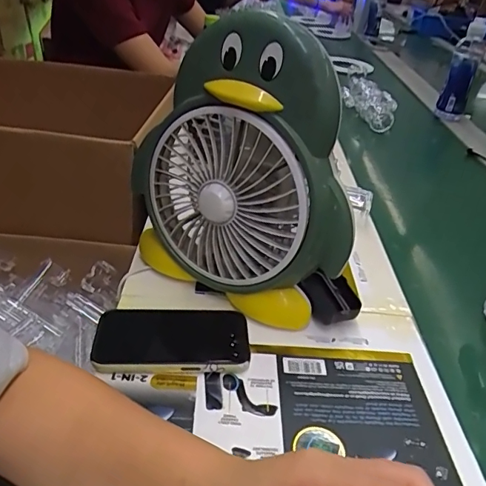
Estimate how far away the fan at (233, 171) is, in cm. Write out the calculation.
Edge pixels: (258, 11), (258, 323)
Physical size ≈ 32.3 cm
Size in the image = 323 − 11 = 312 px
Focal length ≈ 470 px
Depth = focal length × physical size / size in the image = 470 × 32.3 / 312 = 48.7 cm
